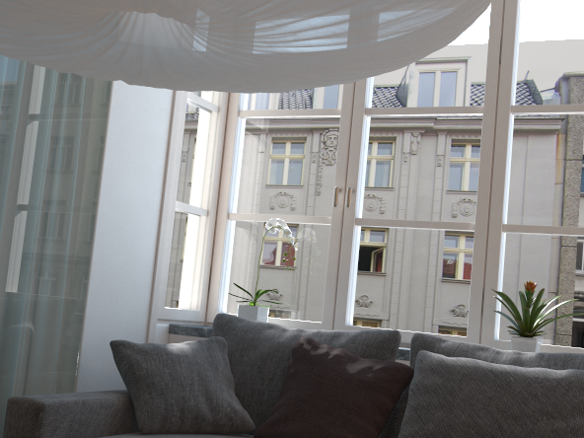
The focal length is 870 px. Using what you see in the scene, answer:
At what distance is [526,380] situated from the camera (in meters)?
2.94

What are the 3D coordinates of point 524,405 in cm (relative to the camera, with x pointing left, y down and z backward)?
(-76, 62, -287)

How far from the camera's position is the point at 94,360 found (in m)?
3.59

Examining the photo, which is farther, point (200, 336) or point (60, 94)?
point (200, 336)

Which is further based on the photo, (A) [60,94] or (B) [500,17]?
(B) [500,17]

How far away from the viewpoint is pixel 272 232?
4104 millimetres

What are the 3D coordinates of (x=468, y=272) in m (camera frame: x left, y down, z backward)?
(-12.10, 3.70, -60.06)

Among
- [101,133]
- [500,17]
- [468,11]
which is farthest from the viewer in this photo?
[500,17]

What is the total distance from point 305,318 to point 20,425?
62.4m

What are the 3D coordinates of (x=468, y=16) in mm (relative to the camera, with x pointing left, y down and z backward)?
(-363, -418, -1803)

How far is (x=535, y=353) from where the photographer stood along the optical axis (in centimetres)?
316

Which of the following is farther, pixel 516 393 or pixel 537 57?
pixel 537 57

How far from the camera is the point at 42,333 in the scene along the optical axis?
330 centimetres

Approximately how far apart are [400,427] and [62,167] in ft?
5.27

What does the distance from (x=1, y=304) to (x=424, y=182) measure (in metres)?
60.3

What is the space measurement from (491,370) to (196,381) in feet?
3.53

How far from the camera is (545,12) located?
28.4 meters

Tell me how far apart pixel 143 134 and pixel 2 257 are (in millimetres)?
976

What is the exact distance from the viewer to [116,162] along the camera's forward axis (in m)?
3.67

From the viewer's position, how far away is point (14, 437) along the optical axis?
280 cm

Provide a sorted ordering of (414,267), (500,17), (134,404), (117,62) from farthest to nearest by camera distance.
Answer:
(414,267), (500,17), (134,404), (117,62)

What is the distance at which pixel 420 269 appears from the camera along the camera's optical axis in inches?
2429
